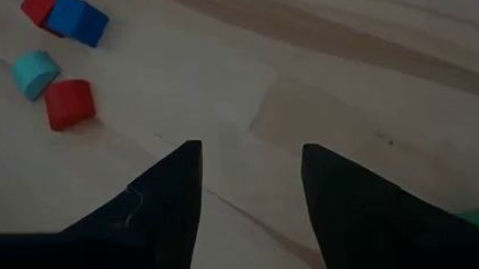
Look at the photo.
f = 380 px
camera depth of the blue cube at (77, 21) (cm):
29.1
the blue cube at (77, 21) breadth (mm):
42
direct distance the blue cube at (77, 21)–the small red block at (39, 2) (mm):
46
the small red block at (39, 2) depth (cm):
30.8
